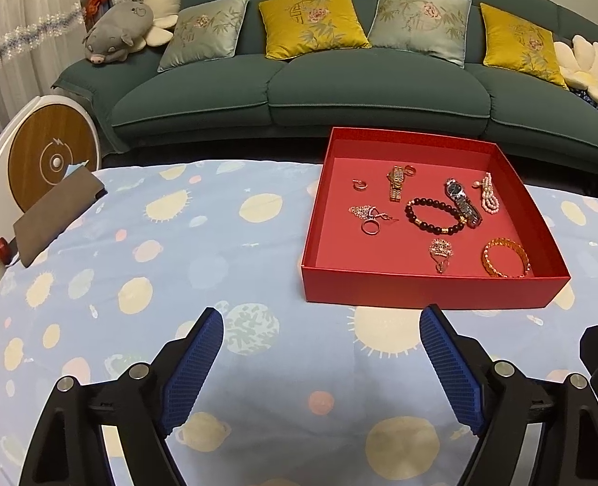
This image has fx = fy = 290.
what depth is point column 471, row 267 at
A rough figure will do. Reply in plain English.
In camera coordinates, point column 471, row 267 has a depth of 25 cm.
From the camera's viewpoint, is point column 310, row 439 closer in than point column 204, row 299? Return a boolean.
true
how far apart point column 471, row 267 and point column 255, row 473
A rough figure will do. Reply in plain English.
The actual distance between point column 471, row 267 and point column 255, row 473 is close to 26 cm.
Length of the straight line joining point column 523, row 349 and point column 204, row 299? A rough figure will do. Reply in plain English.
From point column 523, row 349 to point column 204, row 299 it is 29 cm.
